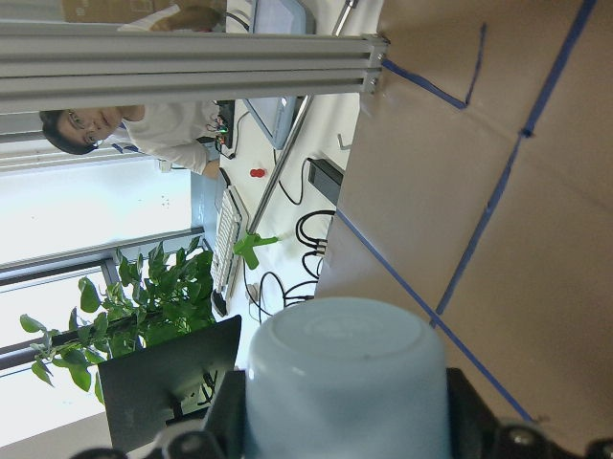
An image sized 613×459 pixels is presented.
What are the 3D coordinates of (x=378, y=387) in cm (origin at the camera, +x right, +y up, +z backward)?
(1.7, -3.8, -10.6)

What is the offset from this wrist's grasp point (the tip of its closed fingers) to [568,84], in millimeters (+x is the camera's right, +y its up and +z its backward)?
(205, 179, -210)

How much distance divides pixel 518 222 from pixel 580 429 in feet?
0.672

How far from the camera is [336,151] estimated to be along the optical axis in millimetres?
803

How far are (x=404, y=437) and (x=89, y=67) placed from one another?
0.398 metres

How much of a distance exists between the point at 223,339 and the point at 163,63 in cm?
75.6

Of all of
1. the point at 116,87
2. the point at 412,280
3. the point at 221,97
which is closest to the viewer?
the point at 116,87

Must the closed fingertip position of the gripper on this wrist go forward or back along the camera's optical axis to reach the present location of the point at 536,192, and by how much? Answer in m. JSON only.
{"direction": "forward", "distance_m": 0.253}

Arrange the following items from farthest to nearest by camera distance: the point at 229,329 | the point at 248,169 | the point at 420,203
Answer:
1. the point at 248,169
2. the point at 229,329
3. the point at 420,203

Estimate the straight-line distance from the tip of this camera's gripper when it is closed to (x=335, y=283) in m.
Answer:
0.600

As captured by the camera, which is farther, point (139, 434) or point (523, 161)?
point (139, 434)

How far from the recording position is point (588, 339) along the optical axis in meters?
0.397

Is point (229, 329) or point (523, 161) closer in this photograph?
point (523, 161)

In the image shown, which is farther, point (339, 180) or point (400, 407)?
point (339, 180)

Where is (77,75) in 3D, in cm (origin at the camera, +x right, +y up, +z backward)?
(-20.1, 13.5, -38.7)

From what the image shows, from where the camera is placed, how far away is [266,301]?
1.234m

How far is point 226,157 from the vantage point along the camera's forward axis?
1300mm

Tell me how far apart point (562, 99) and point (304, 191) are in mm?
597

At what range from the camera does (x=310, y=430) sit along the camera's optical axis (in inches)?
4.24

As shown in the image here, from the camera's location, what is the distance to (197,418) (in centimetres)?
109.9

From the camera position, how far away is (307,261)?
91.2cm

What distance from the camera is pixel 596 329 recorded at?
1.276 ft

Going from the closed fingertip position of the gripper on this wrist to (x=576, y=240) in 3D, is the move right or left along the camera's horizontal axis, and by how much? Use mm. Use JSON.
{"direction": "right", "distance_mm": 223}

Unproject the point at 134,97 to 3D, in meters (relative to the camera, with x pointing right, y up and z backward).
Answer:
(-0.163, 0.125, -0.418)

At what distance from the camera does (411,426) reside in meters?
0.110

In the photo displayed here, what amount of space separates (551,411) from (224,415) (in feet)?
1.433

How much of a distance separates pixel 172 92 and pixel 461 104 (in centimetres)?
29.4
